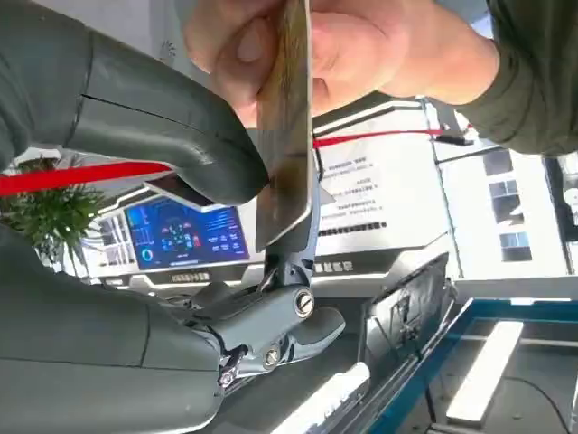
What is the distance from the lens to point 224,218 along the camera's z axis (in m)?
6.379

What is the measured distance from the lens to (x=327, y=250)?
18.127 ft

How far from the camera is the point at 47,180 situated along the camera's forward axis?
3.457ft

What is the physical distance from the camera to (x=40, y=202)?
2.516 metres

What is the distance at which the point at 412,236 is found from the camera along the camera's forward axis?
4851 millimetres

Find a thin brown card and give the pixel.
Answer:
[284,117]

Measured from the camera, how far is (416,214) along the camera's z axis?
486.0 cm
